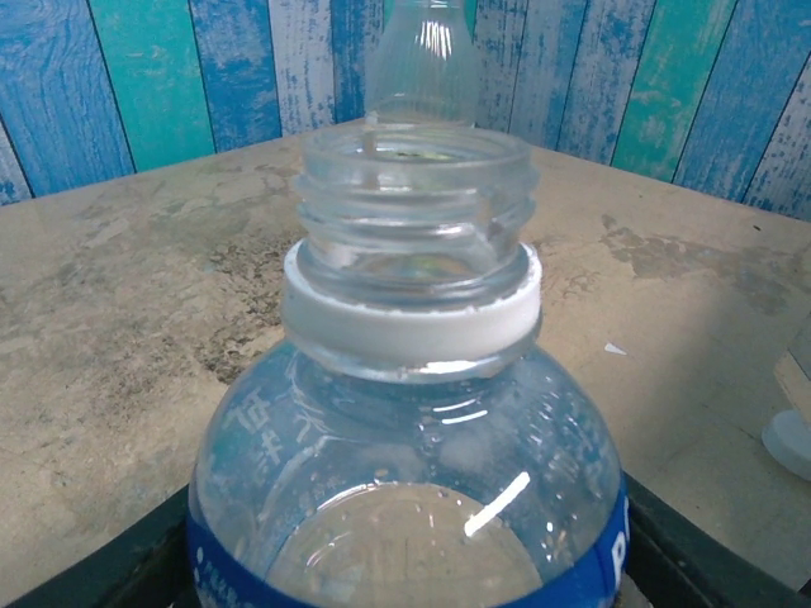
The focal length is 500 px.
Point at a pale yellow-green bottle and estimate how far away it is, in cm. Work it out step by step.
Pixel: (425, 62)
Edge pixels: (370, 62), (475, 62)
Size in pixels = 475 − 370 = 105 px
Actual size ≈ 5.7 cm
Distance = focal length × actual size ÷ size in pixels = 500 × 5.7 ÷ 105 = 27.1 cm
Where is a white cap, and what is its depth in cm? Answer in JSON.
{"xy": [792, 445], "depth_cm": 24.0}
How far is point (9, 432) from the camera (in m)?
0.23
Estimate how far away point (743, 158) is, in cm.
55.9
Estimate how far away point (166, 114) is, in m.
0.52
